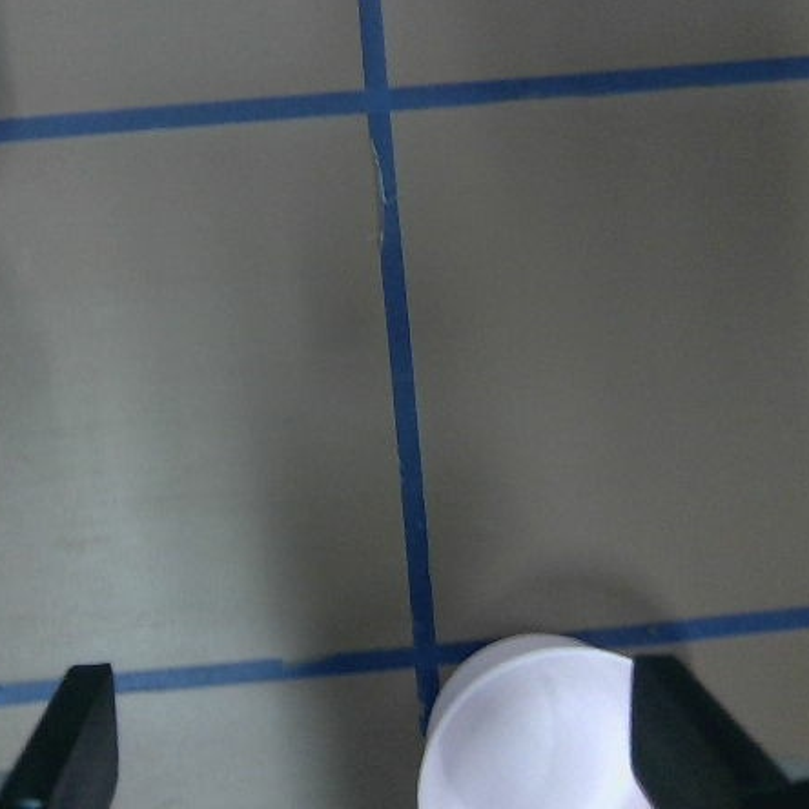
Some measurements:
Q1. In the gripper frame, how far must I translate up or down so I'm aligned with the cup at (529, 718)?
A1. 11.9 centimetres down

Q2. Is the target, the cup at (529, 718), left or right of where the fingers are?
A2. right

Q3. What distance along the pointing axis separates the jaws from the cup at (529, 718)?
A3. 20.5 centimetres

